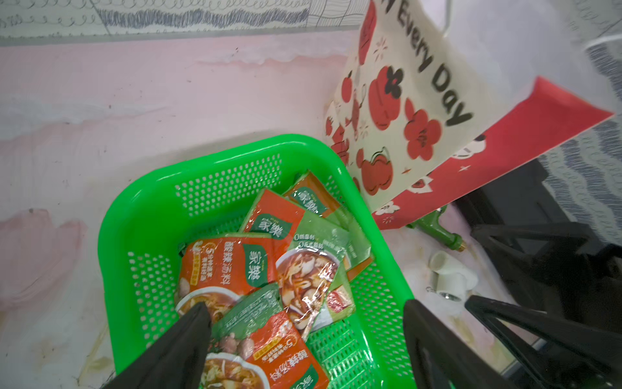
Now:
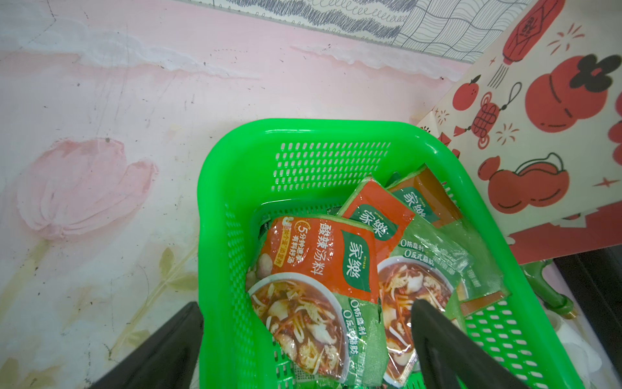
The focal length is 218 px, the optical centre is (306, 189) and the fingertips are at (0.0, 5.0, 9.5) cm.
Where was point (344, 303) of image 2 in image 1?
[248, 300]
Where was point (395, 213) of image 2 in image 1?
[289, 214]
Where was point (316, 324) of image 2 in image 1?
[229, 320]
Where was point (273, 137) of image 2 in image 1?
[164, 183]
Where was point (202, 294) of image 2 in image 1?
[112, 332]
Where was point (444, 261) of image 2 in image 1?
[331, 242]
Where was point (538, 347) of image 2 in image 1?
[394, 291]
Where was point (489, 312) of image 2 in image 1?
[370, 273]
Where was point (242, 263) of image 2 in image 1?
[168, 287]
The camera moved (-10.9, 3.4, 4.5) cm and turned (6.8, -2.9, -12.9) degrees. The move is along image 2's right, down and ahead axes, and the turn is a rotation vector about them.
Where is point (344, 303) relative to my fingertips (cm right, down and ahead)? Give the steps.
In image 1: (248, 300)
Lens distortion: small
Corrected for the turn = (248, 300) rotated by (-6.8, 2.9, 12.9) degrees = (229, 317)
Shift in x = 229 − 344 = -115 px
Pixels from centre = 229 − 306 = -77 px
Depth = (focal length × move right − pixels from centre × move ahead) / shift = (218 × (-10.9) − (-77) × 4.5) / (-115) = (-2376.2 − (-346.5)) / (-115) = -2029.7 / (-115) = 17.6 cm
Right of the camera ≈ 3.1 cm
Down from the camera ≈ 8.6 cm
Offset = (right, down, depth) − fingertips = (3.1, 8.6, 17.6) − (0.0, 5.0, 9.5) = (3.1, 3.6, 8.1) cm
Between the fingers? no
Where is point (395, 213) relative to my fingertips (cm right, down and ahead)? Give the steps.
In image 1: (289, 214)
Lens distortion: small
Corrected for the turn = (289, 214) rotated by (-6.8, 2.9, 12.9) degrees = (292, 237)
Shift in x = 292 − 395 = -103 px
Pixels from centre = 292 − 306 = -14 px
Depth = (focal length × move right − pixels from centre × move ahead) / shift = (218 × (-10.9) − (-14) × 4.5) / (-103) = (-2376.2 − (-63)) / (-103) = -2313.2 / (-103) = 22.5 cm
Right of the camera ≈ 9.1 cm
Down from the camera ≈ 2.3 cm
Offset = (right, down, depth) − fingertips = (9.1, 2.3, 22.5) − (0.0, 5.0, 9.5) = (9.1, -2.7, 13.0) cm
Between the fingers? no
